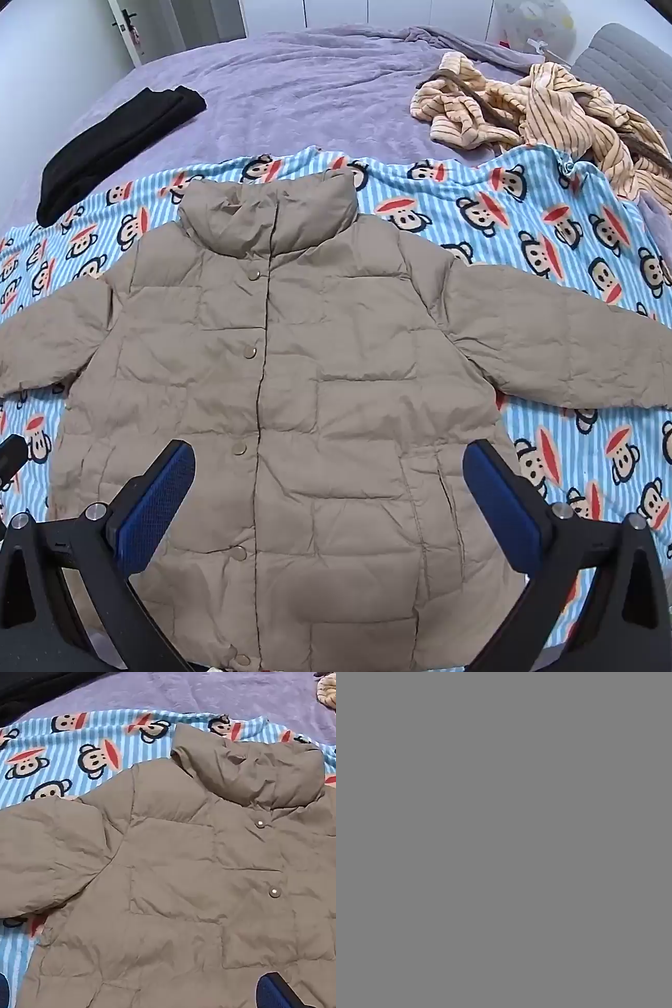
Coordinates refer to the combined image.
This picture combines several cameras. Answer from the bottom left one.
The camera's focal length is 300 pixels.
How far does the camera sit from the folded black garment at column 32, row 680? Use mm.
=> 534 millimetres
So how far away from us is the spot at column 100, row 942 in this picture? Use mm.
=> 282 millimetres
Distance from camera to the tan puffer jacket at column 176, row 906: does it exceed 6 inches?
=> yep
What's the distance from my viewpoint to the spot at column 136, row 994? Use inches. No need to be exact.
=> 10 inches
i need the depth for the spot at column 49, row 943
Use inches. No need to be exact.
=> 11 inches
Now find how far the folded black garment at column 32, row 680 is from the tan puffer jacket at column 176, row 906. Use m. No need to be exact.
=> 0.57 metres
